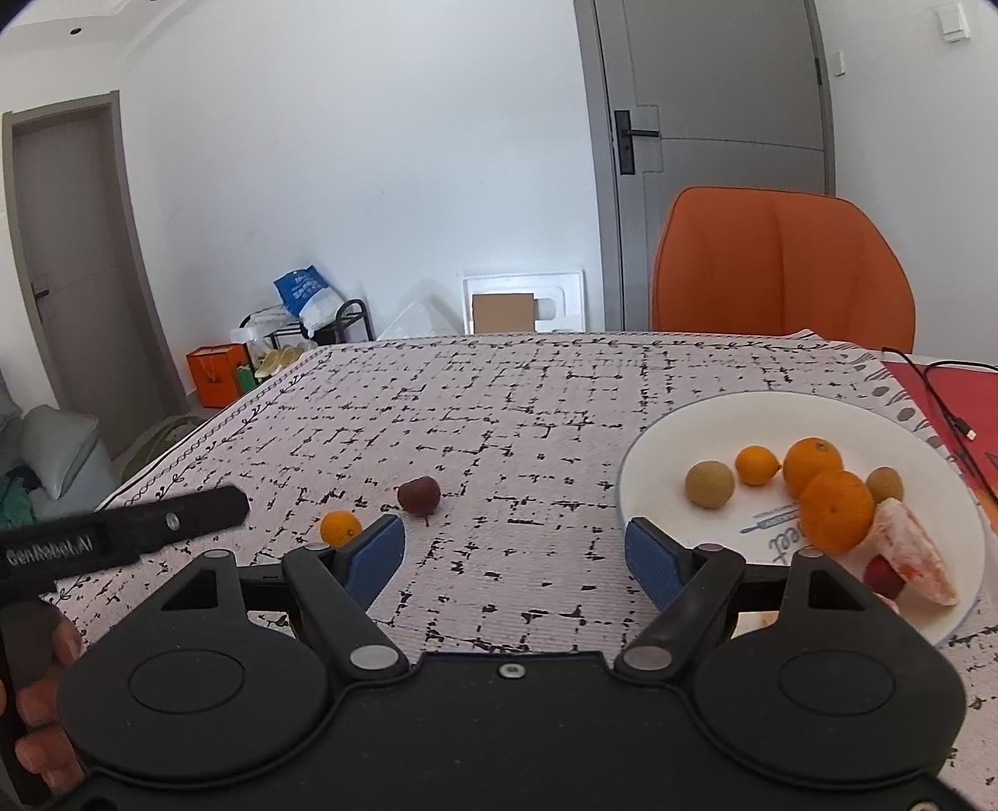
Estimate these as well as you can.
If a vertical crop line were drawn between the tan round fruit at column 708, row 480 and the dark red fruit at column 421, row 494, which side, right or left, should you keep to retain the dark red fruit at column 421, row 494?
[A] right
[B] left
Answer: B
True or false: from the camera, it is false that the dark red fruit at column 421, row 494 is right of the tan round fruit at column 708, row 480?
[A] false
[B] true
Answer: B
